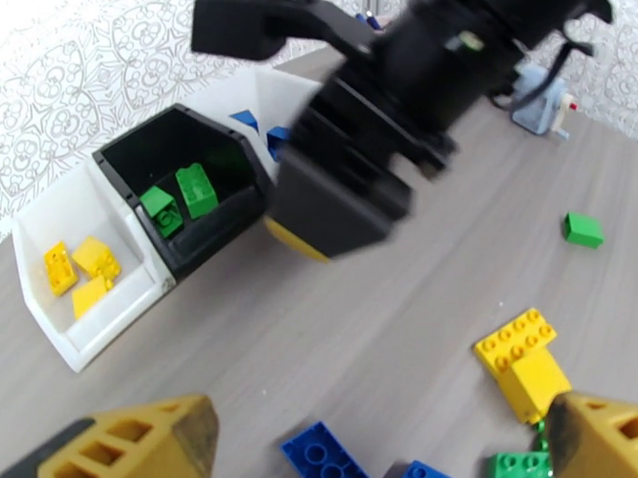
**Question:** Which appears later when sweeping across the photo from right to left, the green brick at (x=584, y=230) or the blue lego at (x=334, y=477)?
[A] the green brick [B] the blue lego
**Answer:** [B]

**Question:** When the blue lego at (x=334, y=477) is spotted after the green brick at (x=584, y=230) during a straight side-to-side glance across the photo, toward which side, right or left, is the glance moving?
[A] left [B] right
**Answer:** [A]

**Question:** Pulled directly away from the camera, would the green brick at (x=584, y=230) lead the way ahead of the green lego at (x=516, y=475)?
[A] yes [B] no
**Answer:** [A]

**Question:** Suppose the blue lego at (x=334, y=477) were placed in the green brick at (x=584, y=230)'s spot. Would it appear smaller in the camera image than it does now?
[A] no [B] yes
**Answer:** [B]

